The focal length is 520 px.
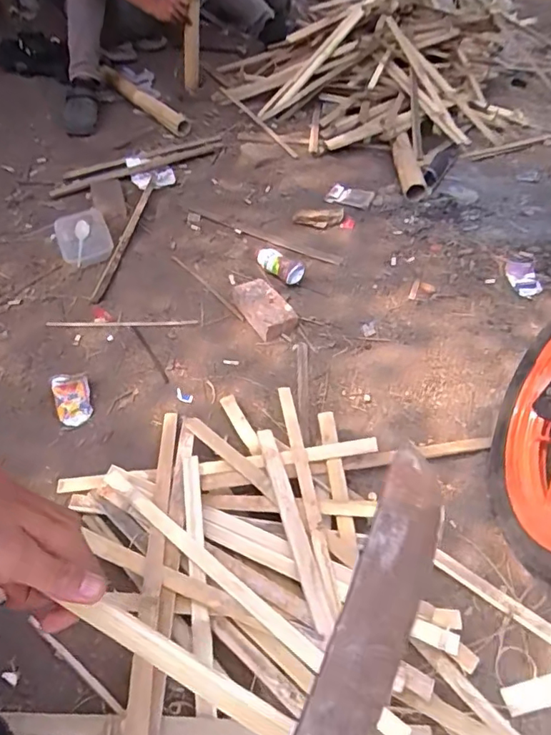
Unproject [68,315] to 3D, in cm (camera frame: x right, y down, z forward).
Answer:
(-46.8, -11.8, 116.5)

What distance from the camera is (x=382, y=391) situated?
1013 mm

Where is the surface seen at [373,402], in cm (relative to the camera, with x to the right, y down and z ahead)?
(18.2, 6.4, 98.6)

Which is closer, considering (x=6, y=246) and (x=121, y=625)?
(x=121, y=625)

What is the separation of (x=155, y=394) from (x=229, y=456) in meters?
0.24

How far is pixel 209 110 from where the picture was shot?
6.221 feet

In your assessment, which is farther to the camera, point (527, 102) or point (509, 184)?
point (527, 102)

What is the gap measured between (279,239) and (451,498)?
31.04 inches

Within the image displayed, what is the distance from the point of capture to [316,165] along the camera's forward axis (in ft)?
5.27

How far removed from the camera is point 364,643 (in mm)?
257

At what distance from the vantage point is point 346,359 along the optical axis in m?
1.07

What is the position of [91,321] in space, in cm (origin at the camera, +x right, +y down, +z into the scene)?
(-40.8, -10.3, 114.6)

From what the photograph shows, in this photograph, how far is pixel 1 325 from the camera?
3.720 feet

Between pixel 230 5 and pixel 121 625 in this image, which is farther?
pixel 230 5

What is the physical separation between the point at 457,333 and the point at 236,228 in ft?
2.08

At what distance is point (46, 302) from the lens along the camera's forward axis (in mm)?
1210

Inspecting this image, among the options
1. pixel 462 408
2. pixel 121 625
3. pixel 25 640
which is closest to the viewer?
pixel 121 625

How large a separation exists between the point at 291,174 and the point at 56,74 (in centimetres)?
117.1

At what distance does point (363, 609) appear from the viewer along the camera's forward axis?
0.26 m

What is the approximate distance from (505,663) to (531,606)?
0.308 ft

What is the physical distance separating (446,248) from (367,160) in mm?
502

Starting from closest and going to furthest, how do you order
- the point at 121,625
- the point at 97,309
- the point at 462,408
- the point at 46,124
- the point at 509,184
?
the point at 121,625
the point at 462,408
the point at 97,309
the point at 509,184
the point at 46,124

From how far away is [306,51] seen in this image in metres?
1.93
